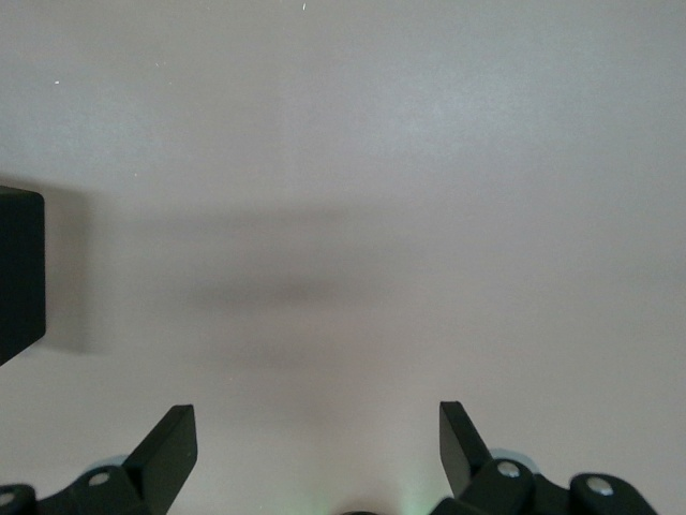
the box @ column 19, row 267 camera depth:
542 mm.
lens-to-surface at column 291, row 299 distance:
587 mm.
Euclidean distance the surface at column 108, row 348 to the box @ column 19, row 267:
166 mm.
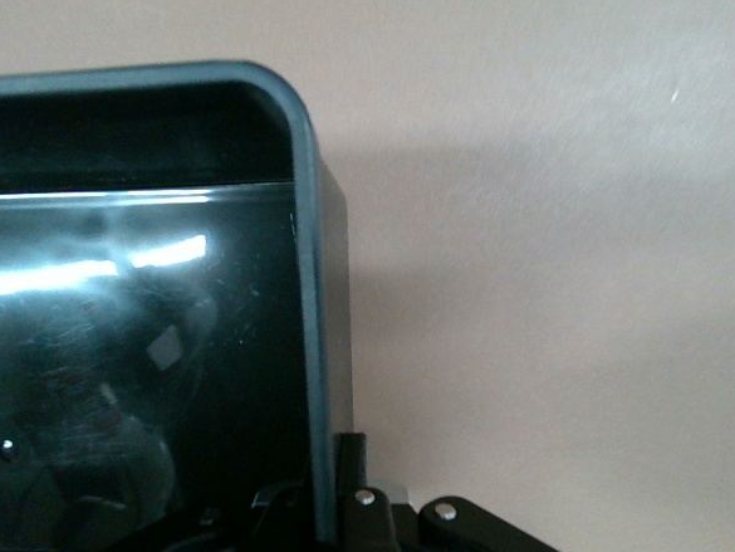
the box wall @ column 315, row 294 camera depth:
94 mm.
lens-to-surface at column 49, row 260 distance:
194 mm.
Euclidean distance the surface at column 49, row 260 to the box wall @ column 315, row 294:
155 mm.
